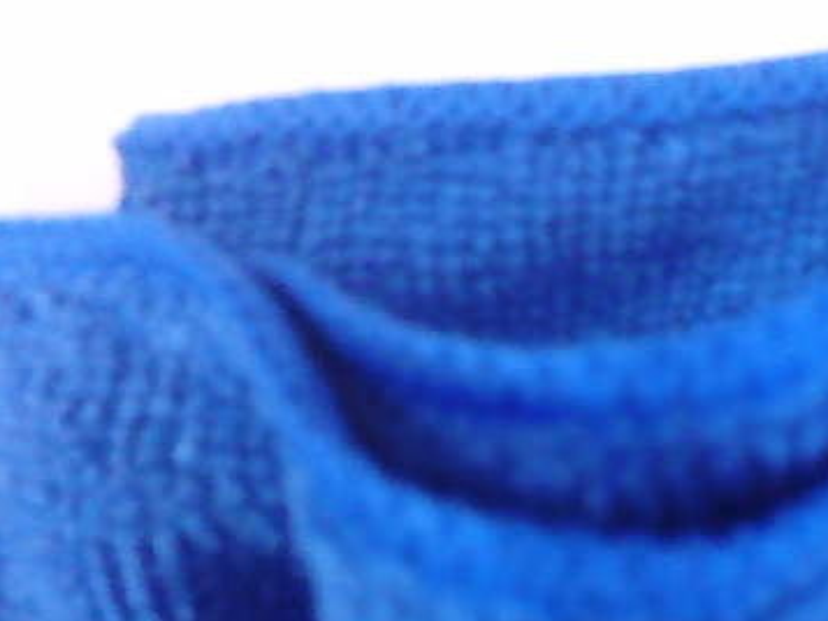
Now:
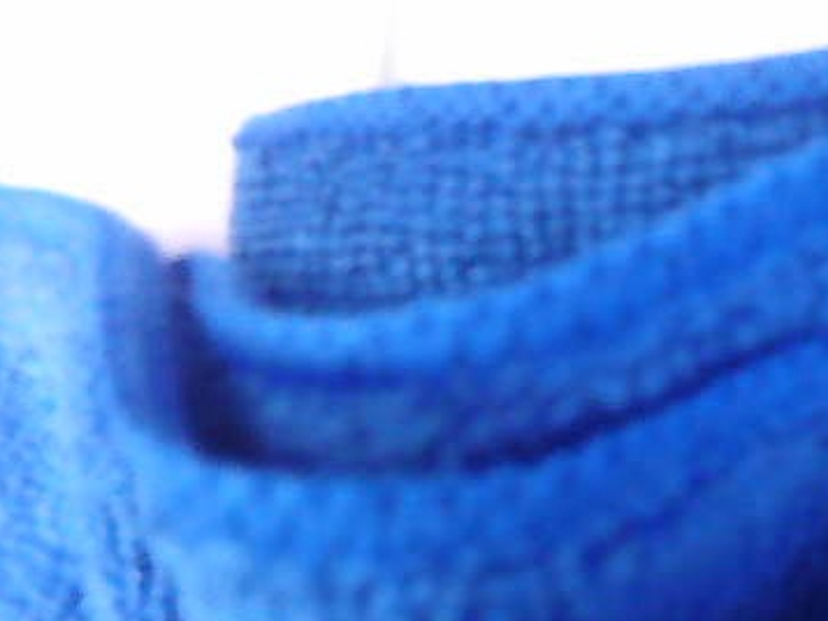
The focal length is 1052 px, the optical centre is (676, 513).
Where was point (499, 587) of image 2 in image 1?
moved
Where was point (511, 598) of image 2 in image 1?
moved
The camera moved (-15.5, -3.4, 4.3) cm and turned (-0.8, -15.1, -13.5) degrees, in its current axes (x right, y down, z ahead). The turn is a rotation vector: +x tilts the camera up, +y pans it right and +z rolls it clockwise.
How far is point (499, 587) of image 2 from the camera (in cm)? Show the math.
In image 1: it moved, so can't triangulate
Depth by eye ≈ 6.7 cm
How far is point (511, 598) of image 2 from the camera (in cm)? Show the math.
In image 1: it moved, so can't triangulate
Depth by eye ≈ 6.7 cm
